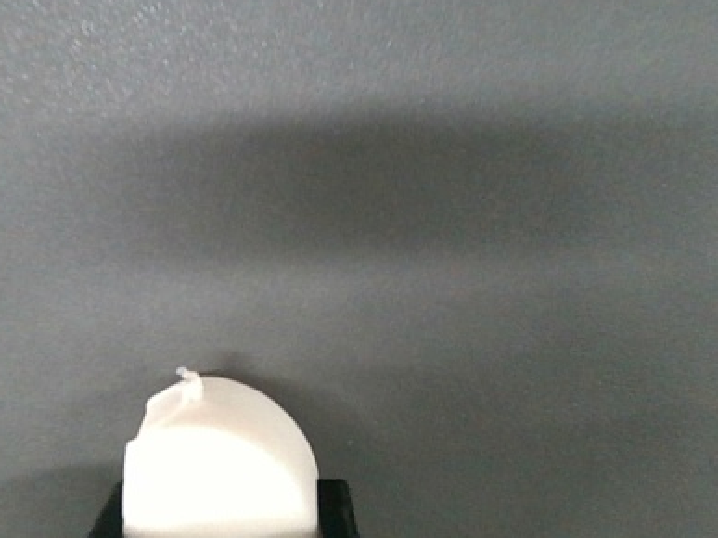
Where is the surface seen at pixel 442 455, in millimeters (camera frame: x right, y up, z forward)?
(19, -43, 169)

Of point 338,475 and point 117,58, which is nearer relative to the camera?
point 117,58

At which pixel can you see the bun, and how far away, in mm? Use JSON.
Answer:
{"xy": [217, 516], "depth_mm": 135}

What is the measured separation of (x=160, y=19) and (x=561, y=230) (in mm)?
94

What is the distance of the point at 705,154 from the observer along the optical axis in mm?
158

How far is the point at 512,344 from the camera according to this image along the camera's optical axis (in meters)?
0.164

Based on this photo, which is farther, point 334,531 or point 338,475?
point 338,475

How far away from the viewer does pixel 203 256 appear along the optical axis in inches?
5.99

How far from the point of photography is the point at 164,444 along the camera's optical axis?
134mm

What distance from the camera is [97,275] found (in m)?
0.151

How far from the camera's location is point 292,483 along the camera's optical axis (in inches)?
5.48

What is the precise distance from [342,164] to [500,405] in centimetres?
6.6

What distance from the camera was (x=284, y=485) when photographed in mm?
138

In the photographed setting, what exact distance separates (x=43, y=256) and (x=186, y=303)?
3.2 cm

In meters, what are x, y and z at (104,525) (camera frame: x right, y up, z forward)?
(-0.049, -0.049, 0.133)

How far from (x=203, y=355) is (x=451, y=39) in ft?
0.277

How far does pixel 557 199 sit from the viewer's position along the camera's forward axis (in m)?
0.157

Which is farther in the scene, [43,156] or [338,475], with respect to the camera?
[338,475]
